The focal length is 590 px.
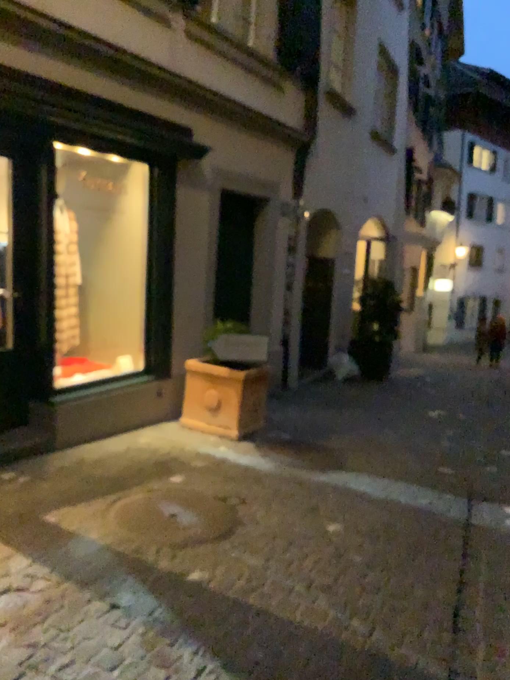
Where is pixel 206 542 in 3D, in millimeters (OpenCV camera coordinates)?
(-240, 997, 2934)

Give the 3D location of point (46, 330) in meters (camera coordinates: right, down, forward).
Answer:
(-1.47, -0.07, 4.16)

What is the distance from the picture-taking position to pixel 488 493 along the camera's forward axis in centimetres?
405

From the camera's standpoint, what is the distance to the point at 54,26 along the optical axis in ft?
12.1

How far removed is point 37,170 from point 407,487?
329cm

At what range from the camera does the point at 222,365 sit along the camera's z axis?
498 cm

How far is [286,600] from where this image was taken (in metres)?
2.47

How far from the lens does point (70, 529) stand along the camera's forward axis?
294 centimetres

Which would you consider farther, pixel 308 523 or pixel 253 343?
pixel 253 343

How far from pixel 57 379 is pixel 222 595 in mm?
2481

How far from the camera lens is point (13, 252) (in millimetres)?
3958

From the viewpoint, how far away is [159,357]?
16.3ft

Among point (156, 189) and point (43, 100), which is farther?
point (156, 189)

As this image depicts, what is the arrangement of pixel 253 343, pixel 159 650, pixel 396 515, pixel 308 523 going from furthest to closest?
pixel 253 343
pixel 396 515
pixel 308 523
pixel 159 650

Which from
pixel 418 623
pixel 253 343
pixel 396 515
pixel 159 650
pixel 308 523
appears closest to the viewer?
pixel 159 650

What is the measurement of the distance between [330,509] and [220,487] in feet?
2.32

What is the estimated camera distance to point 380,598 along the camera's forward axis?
257 centimetres

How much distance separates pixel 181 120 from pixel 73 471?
114 inches

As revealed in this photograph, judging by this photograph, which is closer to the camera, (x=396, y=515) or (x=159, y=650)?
(x=159, y=650)

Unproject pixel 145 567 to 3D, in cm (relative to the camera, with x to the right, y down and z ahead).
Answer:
(-48, 100, 263)

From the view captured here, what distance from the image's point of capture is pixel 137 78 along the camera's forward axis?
4.36m

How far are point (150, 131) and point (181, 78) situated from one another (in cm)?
62

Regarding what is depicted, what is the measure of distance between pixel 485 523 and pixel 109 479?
2276 millimetres
